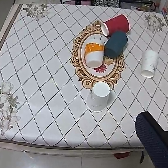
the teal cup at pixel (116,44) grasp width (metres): 0.074
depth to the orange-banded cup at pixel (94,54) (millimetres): 588
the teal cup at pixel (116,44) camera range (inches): 24.5
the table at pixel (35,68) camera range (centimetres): 62.6
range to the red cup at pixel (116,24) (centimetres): 68.2
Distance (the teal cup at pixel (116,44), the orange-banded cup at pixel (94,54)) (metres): 0.106
